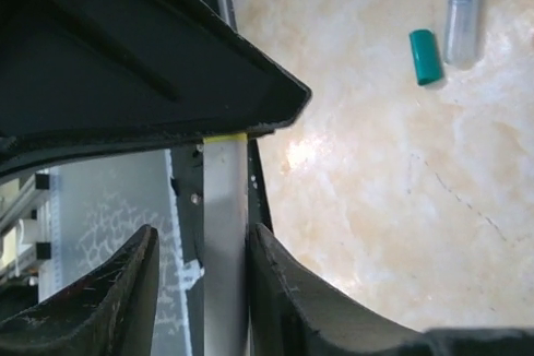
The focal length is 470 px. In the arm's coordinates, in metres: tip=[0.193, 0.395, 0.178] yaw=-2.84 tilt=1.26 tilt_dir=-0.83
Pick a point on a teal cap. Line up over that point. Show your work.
Teal cap: at (426, 59)
Going straight down, the gripper lands at: (204, 234)
Offset right in the picture ≈ -0.004 m
Offset up in the picture ≈ 0.102 m
Picture right, in the arm's axes = (cos(yaw), sin(yaw)) = (cos(-2.84), sin(-2.84)) = (-0.955, -0.297)
Picture up, in the arm's axes = (-sin(yaw), cos(yaw)) = (0.297, -0.955)
Move = offset right × picture right + offset up × picture up = -0.004 × (-0.955, -0.297) + 0.102 × (0.297, -0.955) = (0.034, -0.096) m
New position = tip + move = (0.193, 0.395) + (0.034, -0.096) = (0.227, 0.299) m
Distance to move = √(0.034² + (-0.096)²) = 0.102 m
Lined up already (within 0.02 m)? 0.102 ≥ 0.02, so no
